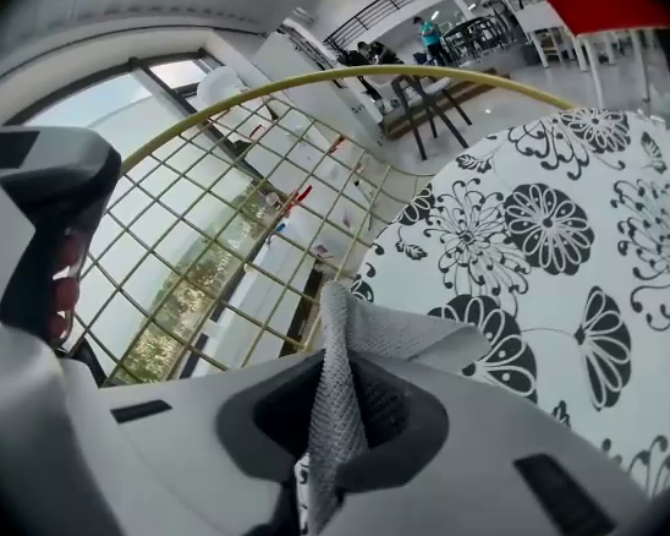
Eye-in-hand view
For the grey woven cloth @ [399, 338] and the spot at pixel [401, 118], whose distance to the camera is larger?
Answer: the spot at pixel [401, 118]
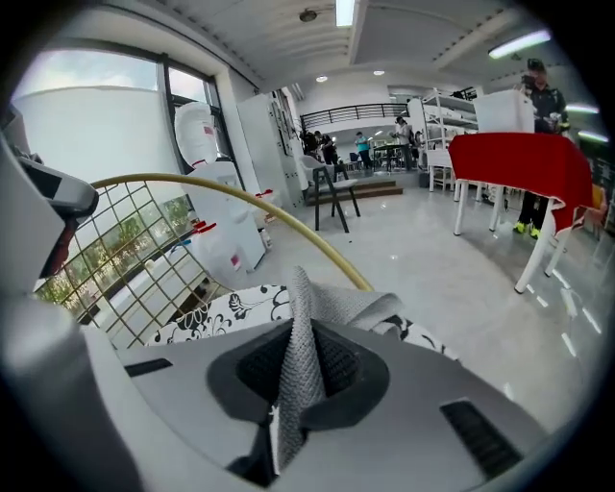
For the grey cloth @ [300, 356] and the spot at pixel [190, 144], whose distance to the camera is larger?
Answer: the spot at pixel [190, 144]
